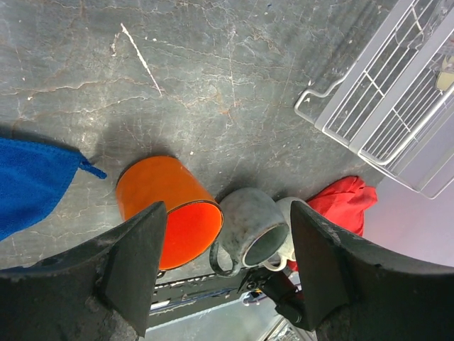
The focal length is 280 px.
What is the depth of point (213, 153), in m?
0.338
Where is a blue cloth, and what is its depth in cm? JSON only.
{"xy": [37, 170], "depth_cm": 22.8}
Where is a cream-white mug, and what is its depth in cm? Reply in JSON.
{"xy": [284, 256], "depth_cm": 45.7}
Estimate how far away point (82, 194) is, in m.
0.271
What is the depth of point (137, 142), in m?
0.271
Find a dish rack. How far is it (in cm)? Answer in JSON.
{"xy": [393, 129], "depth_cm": 60.5}
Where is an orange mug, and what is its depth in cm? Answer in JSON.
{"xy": [158, 177], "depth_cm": 25.9}
